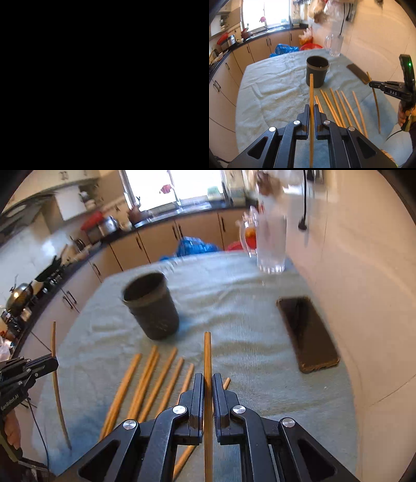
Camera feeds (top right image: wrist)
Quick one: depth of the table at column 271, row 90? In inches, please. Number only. 11.4
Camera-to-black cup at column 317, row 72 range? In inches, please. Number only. 10.4
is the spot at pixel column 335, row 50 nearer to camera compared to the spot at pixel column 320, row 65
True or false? False.
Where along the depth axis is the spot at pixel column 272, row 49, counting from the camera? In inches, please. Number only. 46.0
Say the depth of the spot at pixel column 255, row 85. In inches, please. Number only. 11.8
